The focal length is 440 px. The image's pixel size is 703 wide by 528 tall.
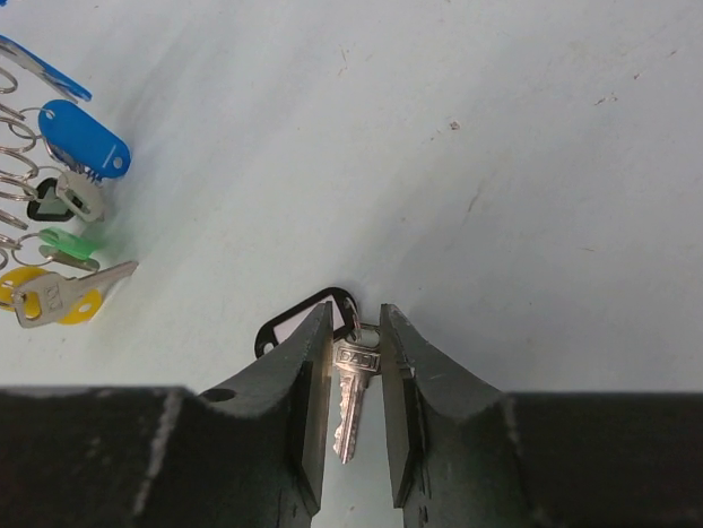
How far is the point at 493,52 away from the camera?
0.668 feet

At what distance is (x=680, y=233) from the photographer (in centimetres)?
15.9

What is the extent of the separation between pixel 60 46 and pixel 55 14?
0.113 feet

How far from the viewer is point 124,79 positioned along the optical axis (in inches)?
10.88

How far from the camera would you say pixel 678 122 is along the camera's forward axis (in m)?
0.17

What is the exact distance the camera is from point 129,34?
28.8 centimetres

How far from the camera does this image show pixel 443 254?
18.4cm

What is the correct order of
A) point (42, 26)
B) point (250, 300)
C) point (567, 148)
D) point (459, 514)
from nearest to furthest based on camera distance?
point (459, 514) < point (567, 148) < point (250, 300) < point (42, 26)

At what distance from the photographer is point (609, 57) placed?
0.610 ft

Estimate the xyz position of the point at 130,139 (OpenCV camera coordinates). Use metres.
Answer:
(-0.129, -0.073, 0.259)

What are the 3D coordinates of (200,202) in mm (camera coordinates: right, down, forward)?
(-78, -32, 229)

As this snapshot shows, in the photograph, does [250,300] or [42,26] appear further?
[42,26]

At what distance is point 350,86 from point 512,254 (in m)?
0.12

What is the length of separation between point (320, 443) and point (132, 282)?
0.542 ft

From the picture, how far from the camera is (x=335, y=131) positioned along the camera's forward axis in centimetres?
21.8

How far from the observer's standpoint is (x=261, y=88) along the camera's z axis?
0.24 meters

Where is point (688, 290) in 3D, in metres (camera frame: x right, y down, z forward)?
(0.120, 0.009, 0.153)

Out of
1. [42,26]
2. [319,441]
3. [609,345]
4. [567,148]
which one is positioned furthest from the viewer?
[42,26]

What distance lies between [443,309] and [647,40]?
0.14m

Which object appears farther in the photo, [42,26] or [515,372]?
[42,26]

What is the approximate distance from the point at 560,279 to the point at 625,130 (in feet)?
0.22

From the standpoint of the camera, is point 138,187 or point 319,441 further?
point 138,187

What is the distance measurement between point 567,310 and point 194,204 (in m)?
0.18
